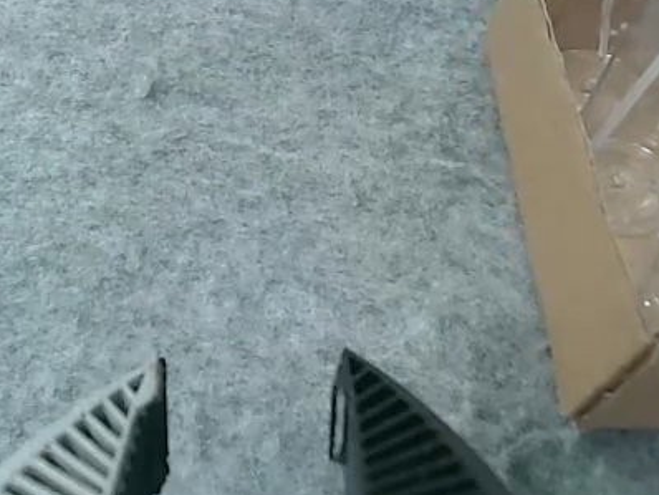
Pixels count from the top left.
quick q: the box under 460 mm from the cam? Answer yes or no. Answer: Yes.
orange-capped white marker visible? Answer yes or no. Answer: No.
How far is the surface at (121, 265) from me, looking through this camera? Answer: 232 mm.
